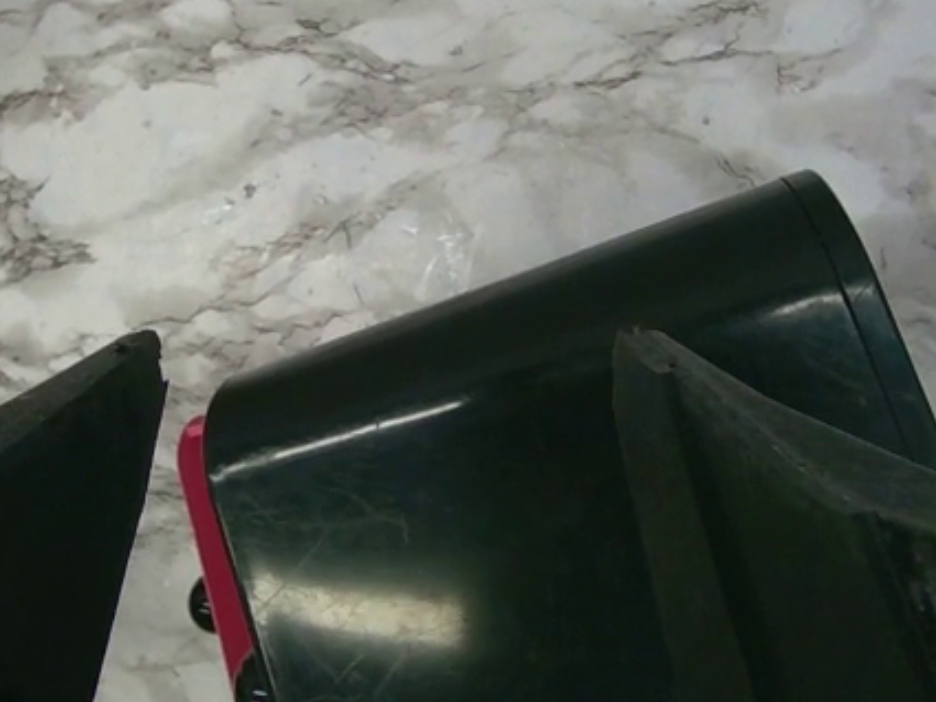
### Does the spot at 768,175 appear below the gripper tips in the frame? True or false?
False.

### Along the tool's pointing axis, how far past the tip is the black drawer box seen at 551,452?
Looks like 1.9 cm.

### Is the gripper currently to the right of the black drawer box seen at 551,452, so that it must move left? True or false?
false

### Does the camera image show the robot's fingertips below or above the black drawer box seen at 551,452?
In the camera image, the robot's fingertips are above the black drawer box seen at 551,452.

